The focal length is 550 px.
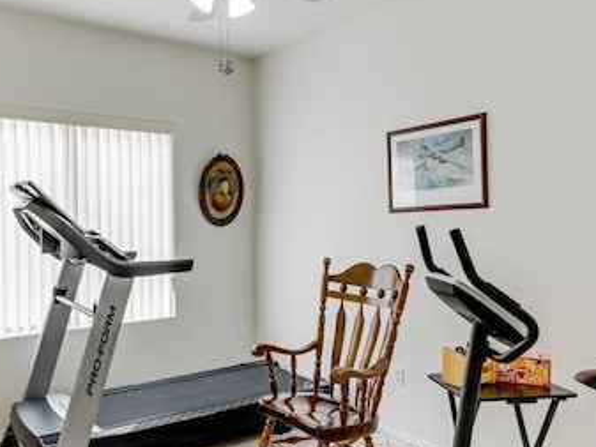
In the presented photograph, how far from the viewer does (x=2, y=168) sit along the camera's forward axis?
336cm

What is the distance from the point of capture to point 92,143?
374 cm

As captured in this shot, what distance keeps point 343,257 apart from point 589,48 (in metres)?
1.87

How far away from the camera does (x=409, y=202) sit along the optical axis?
133 inches

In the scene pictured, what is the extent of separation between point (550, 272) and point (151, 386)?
8.31ft

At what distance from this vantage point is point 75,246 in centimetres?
258

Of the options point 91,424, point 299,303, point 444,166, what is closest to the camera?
point 91,424

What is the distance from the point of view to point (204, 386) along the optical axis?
369cm

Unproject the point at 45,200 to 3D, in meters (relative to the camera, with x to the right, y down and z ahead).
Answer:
(-1.21, -0.11, 2.56)

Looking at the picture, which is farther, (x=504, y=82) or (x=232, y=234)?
(x=232, y=234)

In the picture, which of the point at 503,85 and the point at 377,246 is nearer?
the point at 503,85

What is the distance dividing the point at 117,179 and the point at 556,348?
2.90 m

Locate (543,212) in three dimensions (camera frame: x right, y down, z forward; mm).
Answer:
(1183, -48, 2792)

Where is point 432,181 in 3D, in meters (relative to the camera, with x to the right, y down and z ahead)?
(0.76, -0.24, 3.26)

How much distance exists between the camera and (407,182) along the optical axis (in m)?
3.39

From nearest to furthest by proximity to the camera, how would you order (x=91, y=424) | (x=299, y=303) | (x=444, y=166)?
(x=91, y=424) → (x=444, y=166) → (x=299, y=303)

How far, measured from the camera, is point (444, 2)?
10.5 ft

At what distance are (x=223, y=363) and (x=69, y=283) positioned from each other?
5.29 ft

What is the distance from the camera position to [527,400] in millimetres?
2309

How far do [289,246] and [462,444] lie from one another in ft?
8.53

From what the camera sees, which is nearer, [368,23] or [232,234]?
[368,23]

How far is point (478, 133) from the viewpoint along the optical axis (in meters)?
3.04

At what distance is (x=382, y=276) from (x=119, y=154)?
2096 millimetres
